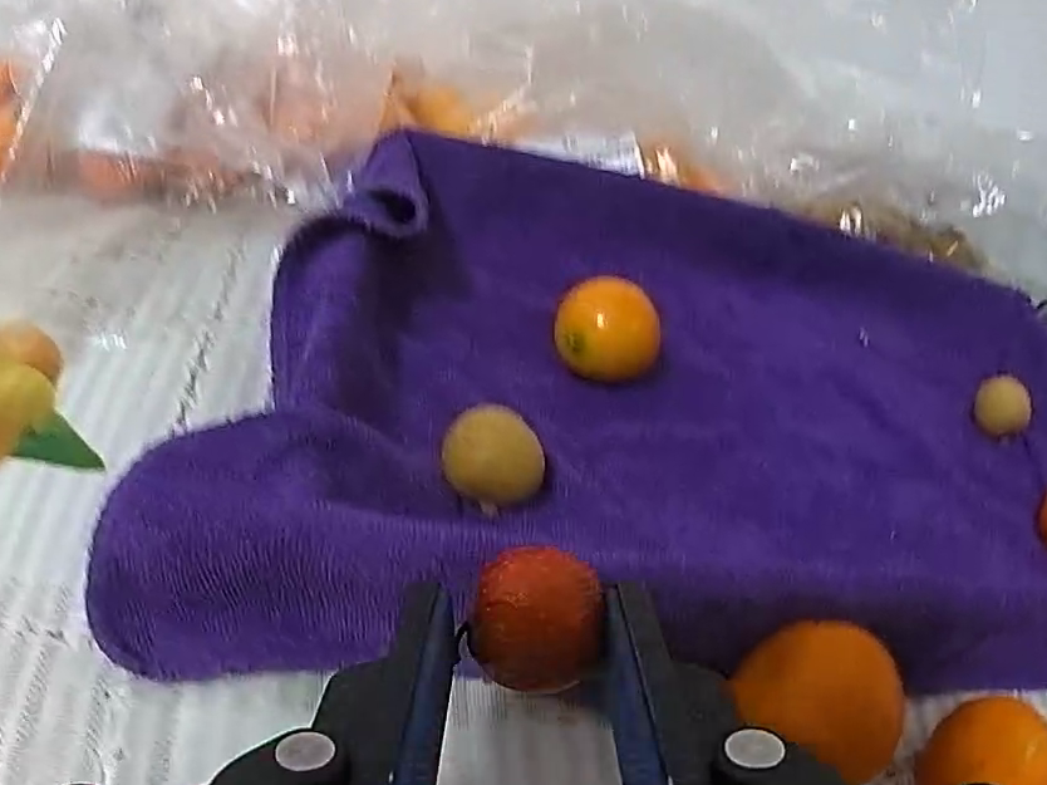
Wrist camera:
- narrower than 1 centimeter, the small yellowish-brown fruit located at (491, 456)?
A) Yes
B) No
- B)
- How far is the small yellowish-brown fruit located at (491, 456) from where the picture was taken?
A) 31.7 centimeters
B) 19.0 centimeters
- B)
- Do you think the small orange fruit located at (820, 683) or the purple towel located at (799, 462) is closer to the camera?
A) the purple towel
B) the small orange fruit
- B)
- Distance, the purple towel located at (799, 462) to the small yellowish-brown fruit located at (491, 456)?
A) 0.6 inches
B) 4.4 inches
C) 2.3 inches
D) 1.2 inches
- B)
